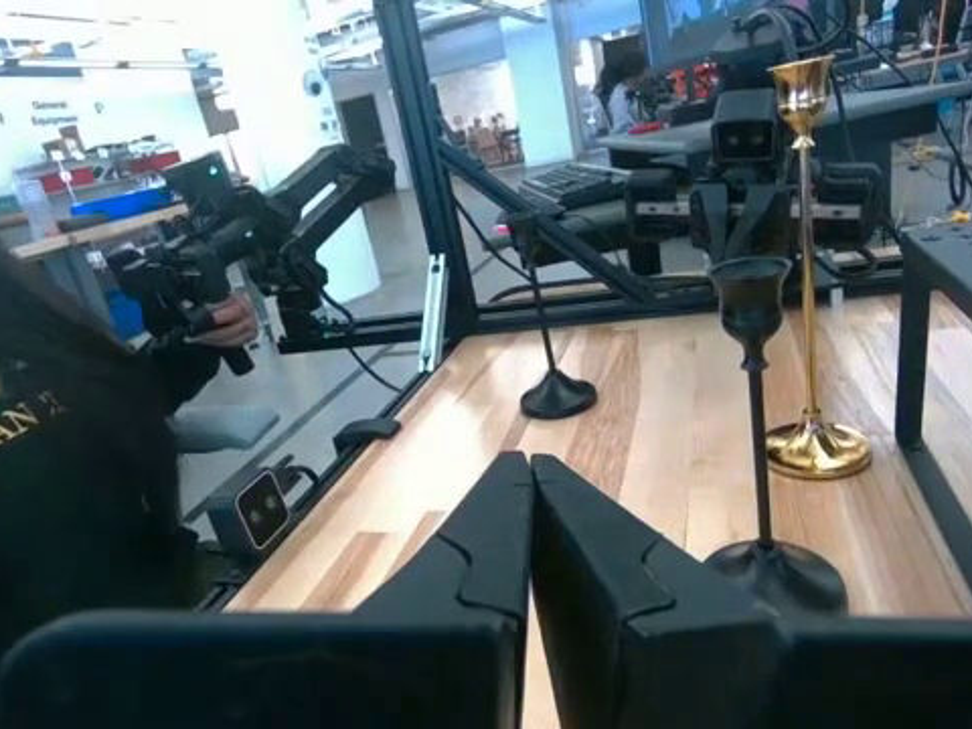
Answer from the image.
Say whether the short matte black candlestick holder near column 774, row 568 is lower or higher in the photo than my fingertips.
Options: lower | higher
lower

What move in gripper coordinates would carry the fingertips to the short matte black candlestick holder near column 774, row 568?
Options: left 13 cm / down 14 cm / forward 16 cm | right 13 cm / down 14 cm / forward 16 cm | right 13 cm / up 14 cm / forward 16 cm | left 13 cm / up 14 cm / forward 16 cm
right 13 cm / down 14 cm / forward 16 cm

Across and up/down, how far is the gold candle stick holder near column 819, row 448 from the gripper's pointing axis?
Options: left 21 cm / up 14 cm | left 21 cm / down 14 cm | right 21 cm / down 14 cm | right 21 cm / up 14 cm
right 21 cm / down 14 cm

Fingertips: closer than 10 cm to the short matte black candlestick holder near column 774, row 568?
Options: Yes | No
No

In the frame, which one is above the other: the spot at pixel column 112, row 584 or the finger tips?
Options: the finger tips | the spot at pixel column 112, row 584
the finger tips

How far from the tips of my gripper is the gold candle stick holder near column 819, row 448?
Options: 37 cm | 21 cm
37 cm

